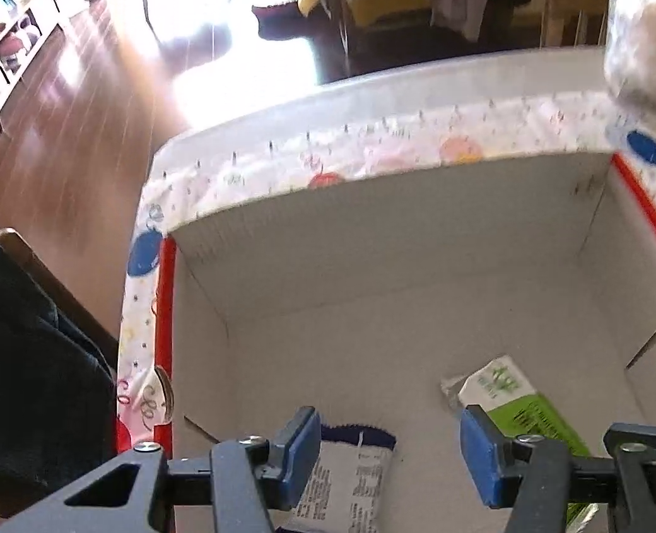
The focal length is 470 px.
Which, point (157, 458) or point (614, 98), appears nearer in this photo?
point (157, 458)

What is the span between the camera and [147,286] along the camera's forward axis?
0.385m

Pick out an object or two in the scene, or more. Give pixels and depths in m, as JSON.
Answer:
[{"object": "green snack bar", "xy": [528, 414], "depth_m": 0.248}, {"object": "red cardboard box", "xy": [396, 211], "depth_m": 0.279}]

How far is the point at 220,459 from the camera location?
96 mm

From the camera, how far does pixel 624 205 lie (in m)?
0.245

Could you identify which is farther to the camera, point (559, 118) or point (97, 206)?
point (97, 206)

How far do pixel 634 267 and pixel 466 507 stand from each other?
17.8 centimetres

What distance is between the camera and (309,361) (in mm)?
316

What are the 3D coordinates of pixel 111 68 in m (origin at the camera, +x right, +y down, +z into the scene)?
(-1.346, -1.212, 2.495)

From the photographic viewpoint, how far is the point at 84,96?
7.703 feet

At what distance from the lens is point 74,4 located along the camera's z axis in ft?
11.048

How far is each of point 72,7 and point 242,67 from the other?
268.9 cm

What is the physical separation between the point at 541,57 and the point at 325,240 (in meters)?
0.416

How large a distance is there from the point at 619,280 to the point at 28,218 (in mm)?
2153

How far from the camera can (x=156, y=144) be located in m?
1.862

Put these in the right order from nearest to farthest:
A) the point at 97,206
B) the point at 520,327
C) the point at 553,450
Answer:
the point at 553,450, the point at 520,327, the point at 97,206

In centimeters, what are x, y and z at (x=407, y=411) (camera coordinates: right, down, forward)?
(4.8, 9.1, 28.4)

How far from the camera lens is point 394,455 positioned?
269mm
